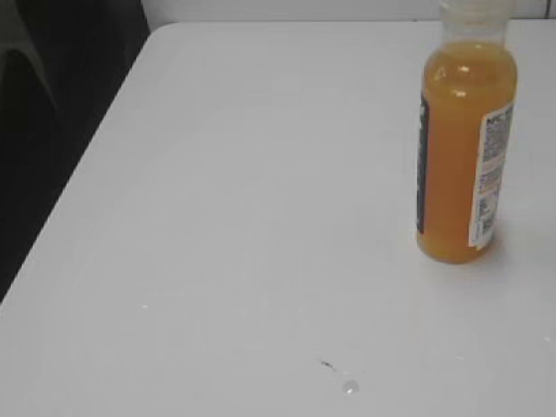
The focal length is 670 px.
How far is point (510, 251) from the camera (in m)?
0.455
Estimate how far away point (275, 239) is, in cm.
47.9
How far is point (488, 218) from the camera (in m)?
0.426
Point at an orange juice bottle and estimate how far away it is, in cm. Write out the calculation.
Position in the image: (470, 75)
Edge pixels: (421, 128), (508, 132)
Size in pixels = √((508 − 421)² + (132 − 128)²) = 87 px
Physical size ≈ 4.7 cm
Distance = focal length × physical size / size in pixels = 670 × 4.7 / 87 = 36.2 cm
